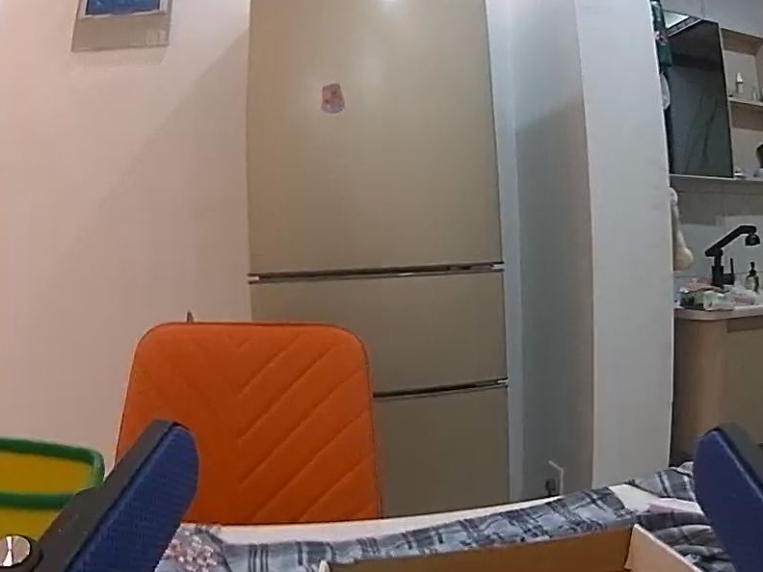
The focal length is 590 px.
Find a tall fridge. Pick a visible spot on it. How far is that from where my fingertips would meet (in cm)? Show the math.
Where the fingertips would meet: at (440, 408), depth ≈ 13.1 cm
Tall fridge: at (372, 147), depth ≈ 116.5 cm
Ahead = object depth − fingertip depth = 116.5 − 13.1 = 103.4 cm
Right of the fingertips ≈ -13.7 cm
Down from the fingertips ≈ -24.7 cm
Distance = √(ahead² + right² + down²) = √(103.4² + (-13.7)² + (-24.7)²) = 107.2 cm
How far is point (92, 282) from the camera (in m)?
1.468
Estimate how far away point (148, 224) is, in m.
1.515
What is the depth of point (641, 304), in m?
1.391
